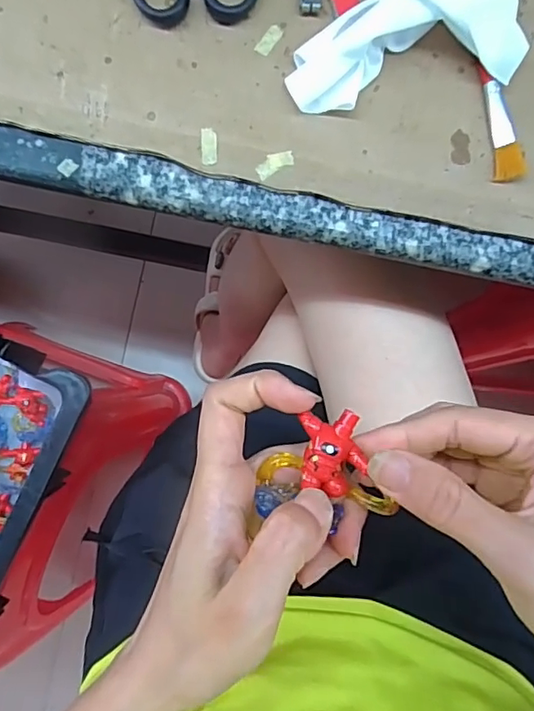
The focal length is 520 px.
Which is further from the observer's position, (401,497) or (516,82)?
(516,82)

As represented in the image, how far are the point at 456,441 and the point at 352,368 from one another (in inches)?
7.03

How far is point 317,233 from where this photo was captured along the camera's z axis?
0.272 metres

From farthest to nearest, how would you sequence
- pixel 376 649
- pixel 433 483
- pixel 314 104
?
pixel 376 649 > pixel 314 104 > pixel 433 483

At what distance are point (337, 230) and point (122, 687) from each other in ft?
0.737

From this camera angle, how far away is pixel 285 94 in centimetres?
26.4

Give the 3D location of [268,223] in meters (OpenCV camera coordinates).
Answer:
(0.001, -0.069, 0.272)

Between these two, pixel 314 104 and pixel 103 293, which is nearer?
pixel 314 104

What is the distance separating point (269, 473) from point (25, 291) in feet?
3.036

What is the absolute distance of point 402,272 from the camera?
39.1 cm

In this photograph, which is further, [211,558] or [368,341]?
[368,341]

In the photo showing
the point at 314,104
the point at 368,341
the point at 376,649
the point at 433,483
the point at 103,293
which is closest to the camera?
the point at 433,483

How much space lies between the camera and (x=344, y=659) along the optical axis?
0.288 metres

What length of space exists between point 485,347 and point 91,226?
74.3 centimetres

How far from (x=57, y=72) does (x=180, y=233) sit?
0.777 m

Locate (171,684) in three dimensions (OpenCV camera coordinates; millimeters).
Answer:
(-35, 121, 196)

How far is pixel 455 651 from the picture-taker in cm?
31.3

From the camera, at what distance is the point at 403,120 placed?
0.871 feet

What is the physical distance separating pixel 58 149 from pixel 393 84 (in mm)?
177

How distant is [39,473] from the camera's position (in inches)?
15.86

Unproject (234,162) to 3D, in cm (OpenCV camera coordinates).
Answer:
(-1.6, -9.8, 26.4)

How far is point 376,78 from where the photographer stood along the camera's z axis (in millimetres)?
265

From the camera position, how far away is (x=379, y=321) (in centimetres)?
37.5
